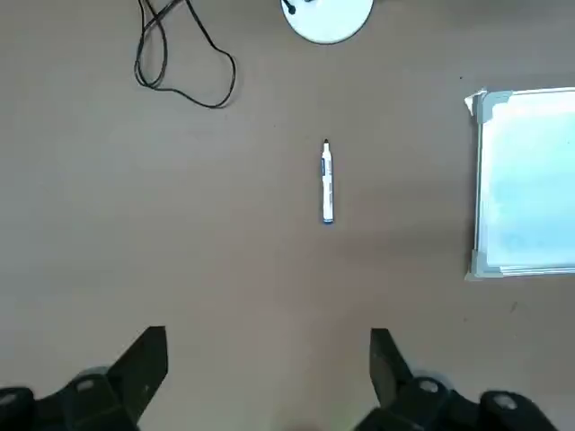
Seen from the hand camera, aiming at the marker at 326,156 calls for a shift up.
Measured sideways from the fingers, the position of the marker at 326,156 is 61 millimetres to the right.
The approach depth from the fingertips to the marker at 326,156 is about 421 millimetres.
